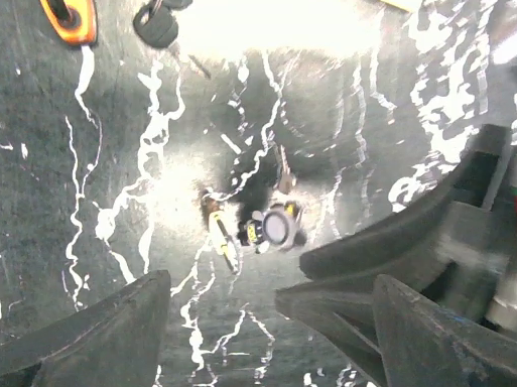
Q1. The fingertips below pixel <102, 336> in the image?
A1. No

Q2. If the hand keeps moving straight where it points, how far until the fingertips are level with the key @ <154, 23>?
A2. 17.3 centimetres

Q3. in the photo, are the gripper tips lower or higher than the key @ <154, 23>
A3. Lower

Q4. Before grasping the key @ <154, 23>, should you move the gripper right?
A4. No

